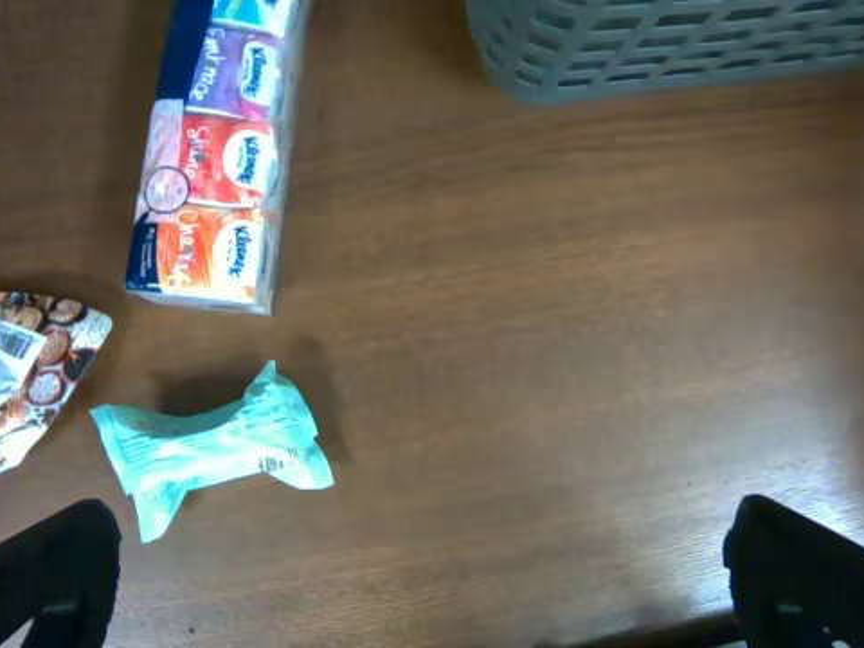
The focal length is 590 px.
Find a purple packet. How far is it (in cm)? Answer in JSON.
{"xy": [236, 89], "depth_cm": 33.8}
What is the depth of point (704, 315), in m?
0.40
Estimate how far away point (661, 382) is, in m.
0.39
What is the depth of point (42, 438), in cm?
36.0
